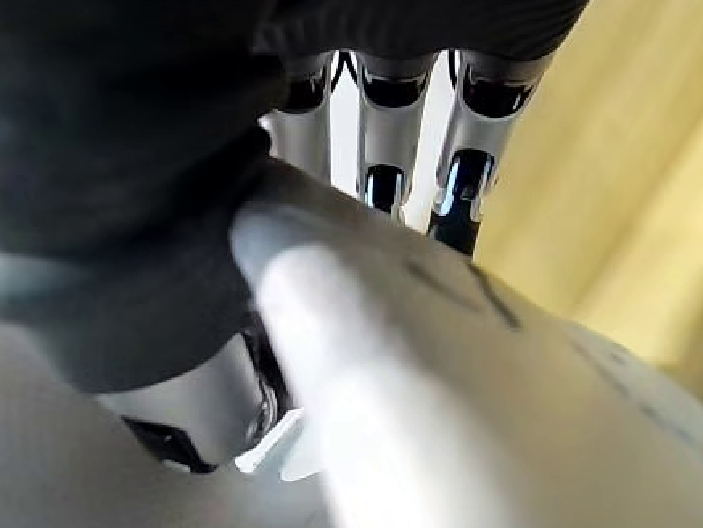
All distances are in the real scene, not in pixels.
Give an estimate of the distance between the spot at pixel (425, 348) and the spot at pixel (308, 50).
0.047 meters.
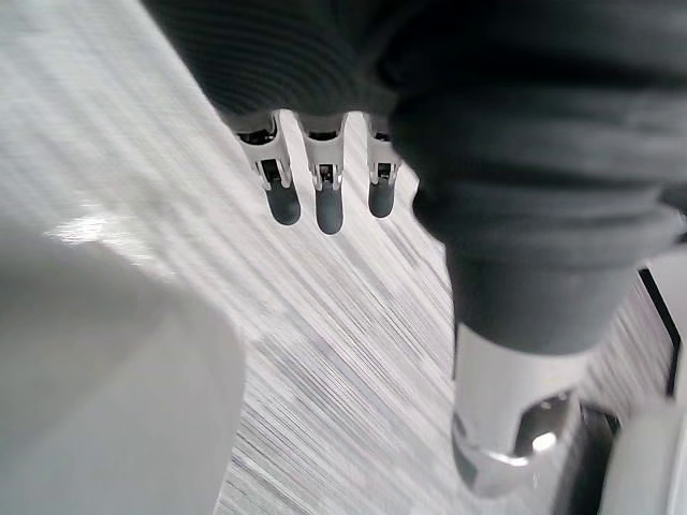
Give an estimate of the distance between the spot at pixel (570, 20) and the spot at pixel (557, 367).
0.059 meters.
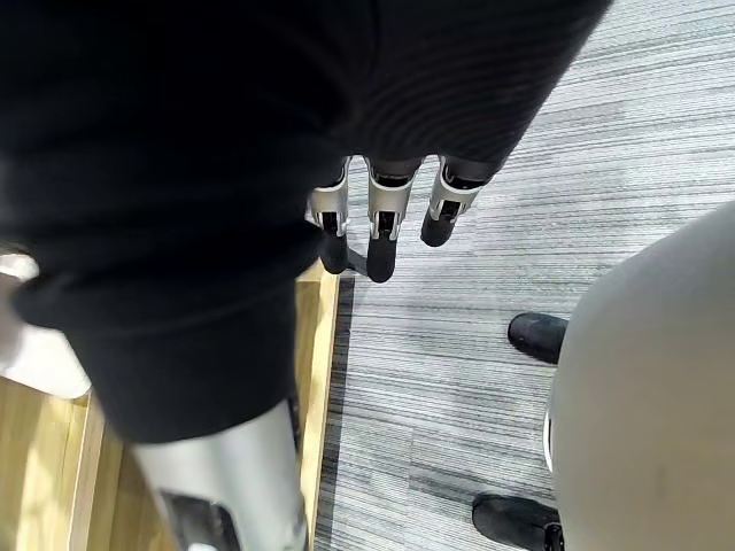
Give an estimate of the distance between the spot at pixel (521, 189) and the spot at pixel (247, 527).
0.617 meters.
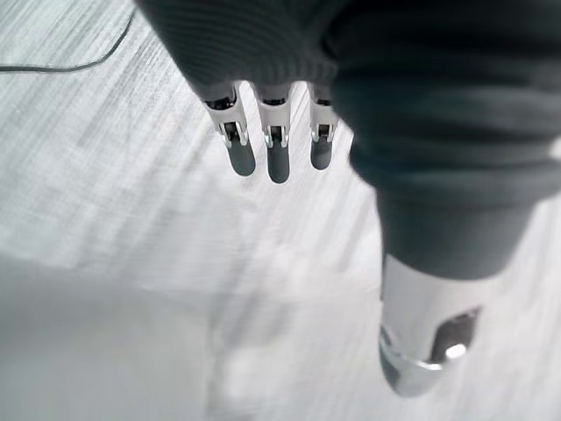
Give an estimate of the distance between the spot at pixel (230, 367) and the spot at pixel (426, 358).
0.546 meters.
